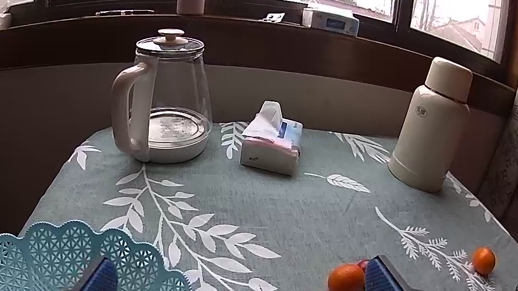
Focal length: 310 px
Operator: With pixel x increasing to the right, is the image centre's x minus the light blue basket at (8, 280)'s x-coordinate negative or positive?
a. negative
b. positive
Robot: b
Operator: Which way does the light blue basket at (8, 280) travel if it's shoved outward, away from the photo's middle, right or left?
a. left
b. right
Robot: a
